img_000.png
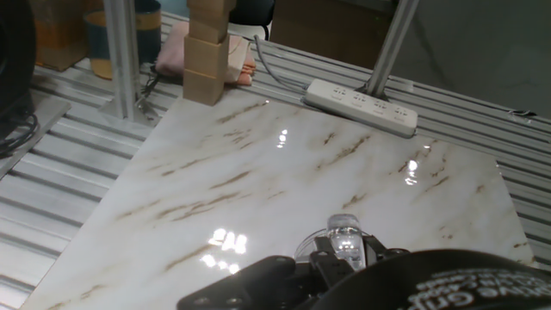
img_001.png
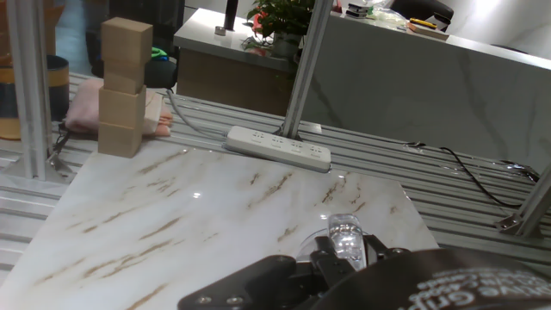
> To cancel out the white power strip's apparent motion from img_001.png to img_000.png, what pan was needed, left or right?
Right.
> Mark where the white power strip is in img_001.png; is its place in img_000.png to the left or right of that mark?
Right.
